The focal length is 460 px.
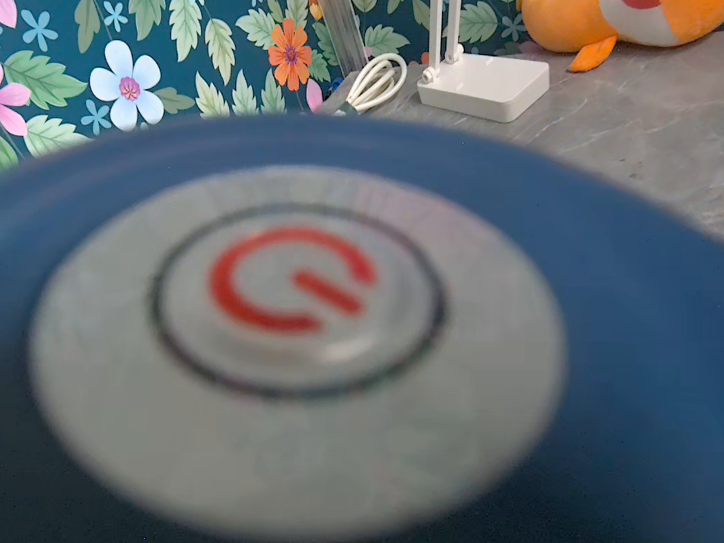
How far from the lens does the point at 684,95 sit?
47.0cm

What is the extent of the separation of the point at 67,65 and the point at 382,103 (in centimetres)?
38.2

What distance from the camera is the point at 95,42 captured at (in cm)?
48.2

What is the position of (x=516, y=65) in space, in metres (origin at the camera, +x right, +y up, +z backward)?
(0.165, 0.210, -0.562)

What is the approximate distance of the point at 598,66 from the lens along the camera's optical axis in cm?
54.3

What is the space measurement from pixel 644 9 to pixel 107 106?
54.3 cm

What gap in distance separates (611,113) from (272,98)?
425 millimetres

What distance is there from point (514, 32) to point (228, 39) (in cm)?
37.0

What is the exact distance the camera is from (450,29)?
577 millimetres

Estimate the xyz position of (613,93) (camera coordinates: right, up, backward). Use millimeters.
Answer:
(240, 159, -507)

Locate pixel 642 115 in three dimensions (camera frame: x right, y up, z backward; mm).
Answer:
(248, 128, -471)

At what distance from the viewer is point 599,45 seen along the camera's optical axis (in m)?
0.540

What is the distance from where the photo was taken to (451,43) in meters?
0.593

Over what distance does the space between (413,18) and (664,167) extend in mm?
429

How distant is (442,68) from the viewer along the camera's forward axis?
61.4 cm

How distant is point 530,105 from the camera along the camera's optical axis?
54.0 centimetres

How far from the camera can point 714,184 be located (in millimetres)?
393

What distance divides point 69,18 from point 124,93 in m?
0.079
